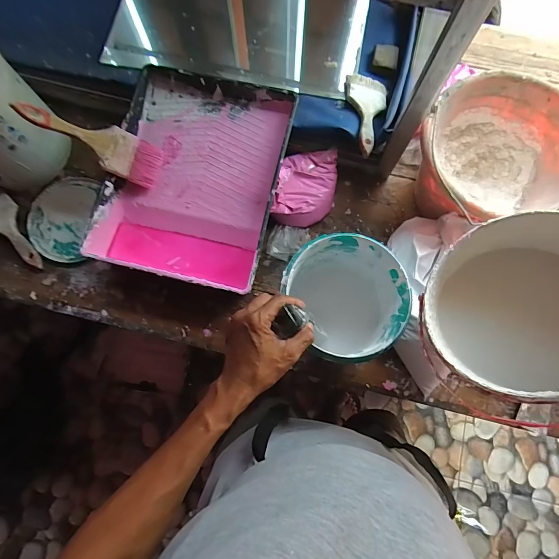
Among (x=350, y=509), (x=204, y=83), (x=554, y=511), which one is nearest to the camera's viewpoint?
(x=350, y=509)

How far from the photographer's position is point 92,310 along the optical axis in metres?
0.613

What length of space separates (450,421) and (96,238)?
1318 mm

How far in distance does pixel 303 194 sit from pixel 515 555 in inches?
57.78

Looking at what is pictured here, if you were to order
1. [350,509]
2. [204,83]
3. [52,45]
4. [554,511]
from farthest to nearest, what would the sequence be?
[554,511] → [52,45] → [204,83] → [350,509]

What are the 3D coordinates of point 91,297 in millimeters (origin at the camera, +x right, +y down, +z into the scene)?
(-337, 32, 615)

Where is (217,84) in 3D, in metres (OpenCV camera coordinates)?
(-0.111, -0.346, 0.609)

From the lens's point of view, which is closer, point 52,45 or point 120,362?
point 52,45

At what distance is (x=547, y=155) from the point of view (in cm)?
55.2

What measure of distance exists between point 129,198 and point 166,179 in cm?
8.0

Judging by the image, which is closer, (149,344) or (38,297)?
(38,297)

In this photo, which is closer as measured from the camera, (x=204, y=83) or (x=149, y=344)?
(x=204, y=83)

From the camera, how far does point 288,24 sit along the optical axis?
100.2cm

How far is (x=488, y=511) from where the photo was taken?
3.950 ft

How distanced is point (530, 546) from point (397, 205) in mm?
1362

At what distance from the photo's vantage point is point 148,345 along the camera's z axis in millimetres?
1420

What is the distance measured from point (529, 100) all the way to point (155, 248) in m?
0.660

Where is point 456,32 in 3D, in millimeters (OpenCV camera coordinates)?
(186, -258, 358)

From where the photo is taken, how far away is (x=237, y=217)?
1.979 feet

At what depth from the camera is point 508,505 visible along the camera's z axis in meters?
1.206

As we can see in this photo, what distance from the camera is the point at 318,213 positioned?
62.4 centimetres

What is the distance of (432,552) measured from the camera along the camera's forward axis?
245mm

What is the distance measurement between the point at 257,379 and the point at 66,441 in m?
1.258
